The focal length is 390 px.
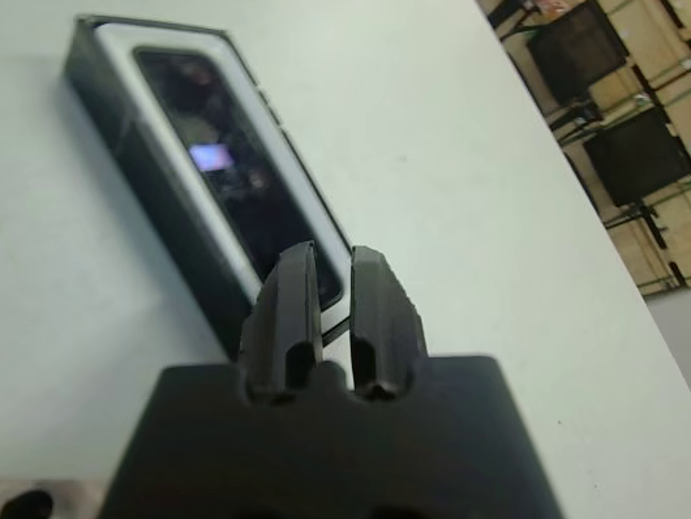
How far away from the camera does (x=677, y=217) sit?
2090mm

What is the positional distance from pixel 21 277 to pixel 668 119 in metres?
2.732

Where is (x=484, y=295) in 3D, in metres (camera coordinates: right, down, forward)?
(0.081, 0.021, 0.227)

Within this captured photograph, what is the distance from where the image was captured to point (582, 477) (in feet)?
0.725

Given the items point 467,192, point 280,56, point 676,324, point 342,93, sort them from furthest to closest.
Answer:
point 676,324 → point 467,192 → point 342,93 → point 280,56

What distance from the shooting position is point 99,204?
97mm

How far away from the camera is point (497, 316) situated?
0.228 m

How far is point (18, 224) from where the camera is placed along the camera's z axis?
0.083 meters

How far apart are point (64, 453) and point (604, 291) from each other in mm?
470

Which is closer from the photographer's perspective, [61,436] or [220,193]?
[61,436]

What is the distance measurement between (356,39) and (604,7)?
287.3cm

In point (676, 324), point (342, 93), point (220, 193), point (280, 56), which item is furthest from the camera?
point (676, 324)

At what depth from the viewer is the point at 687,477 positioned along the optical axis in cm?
37.0

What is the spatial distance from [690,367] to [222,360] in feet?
9.279

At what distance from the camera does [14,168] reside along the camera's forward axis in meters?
0.087

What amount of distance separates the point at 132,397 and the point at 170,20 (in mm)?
131

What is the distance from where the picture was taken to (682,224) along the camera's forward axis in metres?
2.084

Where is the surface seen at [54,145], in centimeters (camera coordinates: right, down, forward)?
(-7.2, -2.8, 9.5)

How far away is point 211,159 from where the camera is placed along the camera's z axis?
10.4 centimetres

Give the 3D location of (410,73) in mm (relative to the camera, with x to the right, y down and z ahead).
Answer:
(47, -134, 287)

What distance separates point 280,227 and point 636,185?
2527mm

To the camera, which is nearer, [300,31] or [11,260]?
[11,260]
